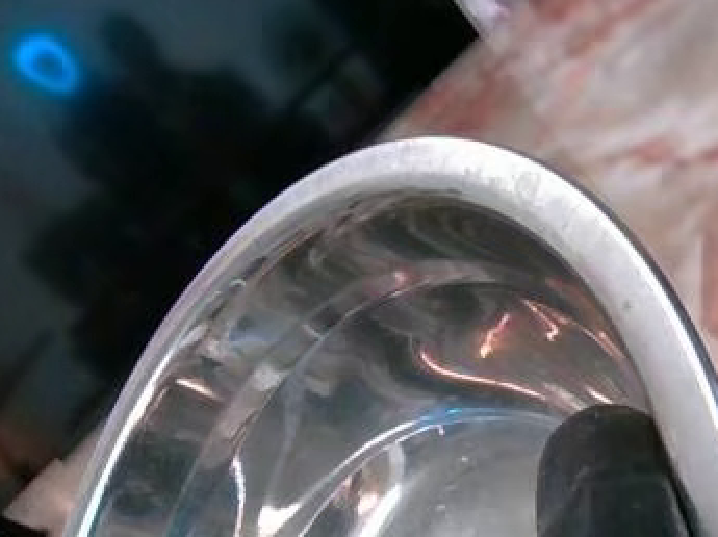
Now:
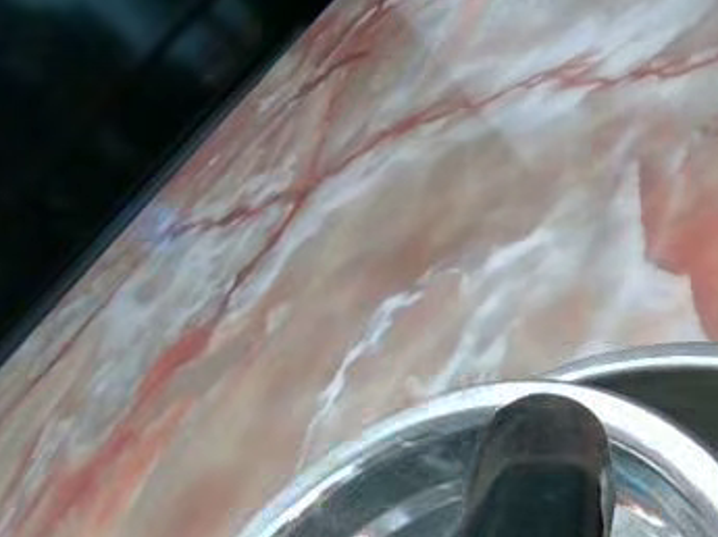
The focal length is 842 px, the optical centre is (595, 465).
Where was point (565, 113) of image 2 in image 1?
[644, 187]
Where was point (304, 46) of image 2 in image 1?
[419, 112]
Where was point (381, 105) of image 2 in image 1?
hidden
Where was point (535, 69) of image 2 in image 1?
[622, 146]
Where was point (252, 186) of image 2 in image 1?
hidden
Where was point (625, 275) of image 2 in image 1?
hidden
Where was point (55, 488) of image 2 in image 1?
hidden
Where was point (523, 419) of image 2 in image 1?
on the gripper
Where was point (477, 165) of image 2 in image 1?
hidden
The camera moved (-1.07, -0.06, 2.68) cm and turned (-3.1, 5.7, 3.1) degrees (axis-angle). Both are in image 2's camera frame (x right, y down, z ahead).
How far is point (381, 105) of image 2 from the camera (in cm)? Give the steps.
Match in image 1: hidden, so can't triangulate
Depth ≈ 48.0 cm
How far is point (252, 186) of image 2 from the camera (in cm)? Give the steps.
Match in image 1: hidden, so can't triangulate
Depth ≈ 54.3 cm
